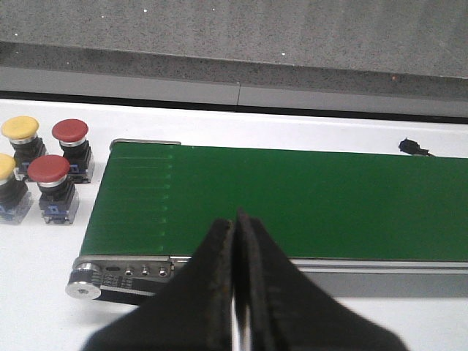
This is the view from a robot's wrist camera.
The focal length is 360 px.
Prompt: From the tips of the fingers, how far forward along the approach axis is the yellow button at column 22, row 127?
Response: 300 millimeters

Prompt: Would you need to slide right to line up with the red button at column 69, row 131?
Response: no

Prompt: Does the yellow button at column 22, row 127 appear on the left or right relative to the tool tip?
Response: left

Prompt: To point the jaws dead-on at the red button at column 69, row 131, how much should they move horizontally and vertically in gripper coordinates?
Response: left by 183 millimeters, down by 41 millimeters

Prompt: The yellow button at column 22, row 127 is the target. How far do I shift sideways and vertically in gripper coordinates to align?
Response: left by 232 millimeters, down by 36 millimeters

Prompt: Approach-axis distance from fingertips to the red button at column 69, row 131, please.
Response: 302 millimeters

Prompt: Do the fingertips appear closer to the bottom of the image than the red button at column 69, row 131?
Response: yes

